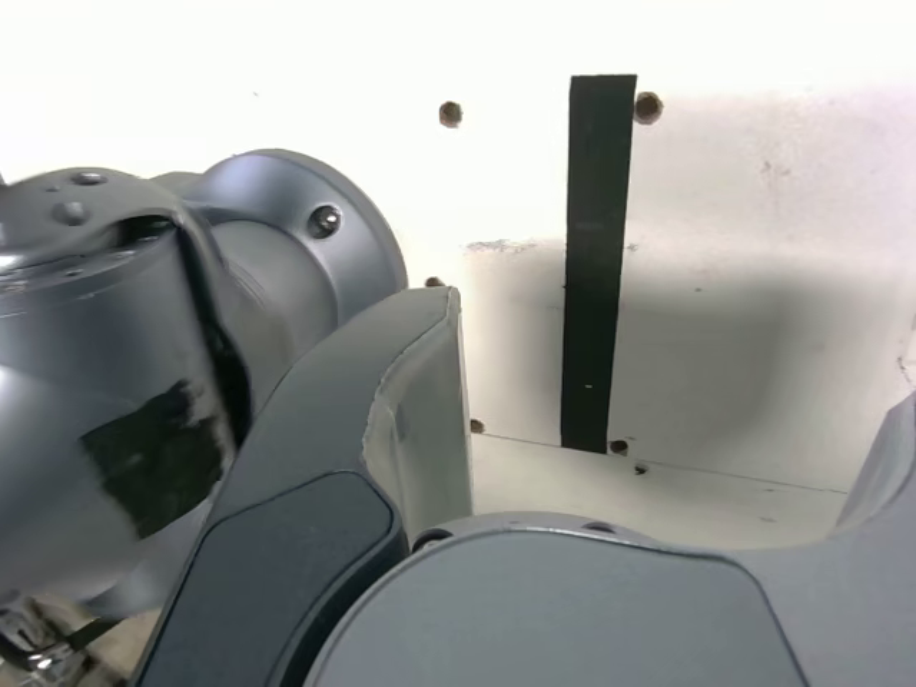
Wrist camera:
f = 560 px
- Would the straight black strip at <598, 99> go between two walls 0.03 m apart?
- Yes
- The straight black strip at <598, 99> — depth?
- 18 cm
